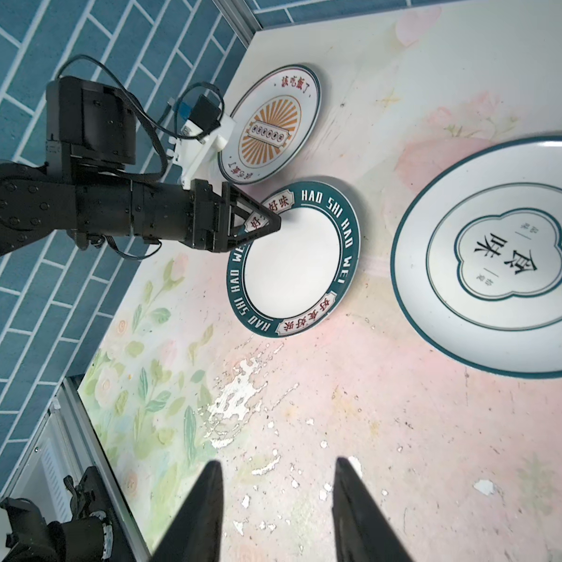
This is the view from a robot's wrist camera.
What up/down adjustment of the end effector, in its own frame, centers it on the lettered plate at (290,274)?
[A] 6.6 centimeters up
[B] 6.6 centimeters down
[B]
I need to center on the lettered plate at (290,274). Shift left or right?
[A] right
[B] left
[A]
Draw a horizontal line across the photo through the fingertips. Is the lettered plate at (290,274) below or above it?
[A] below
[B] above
[B]
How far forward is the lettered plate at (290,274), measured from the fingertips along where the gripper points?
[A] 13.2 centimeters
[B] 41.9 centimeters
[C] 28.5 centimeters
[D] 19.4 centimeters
[C]
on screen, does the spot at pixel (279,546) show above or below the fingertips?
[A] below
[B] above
[A]
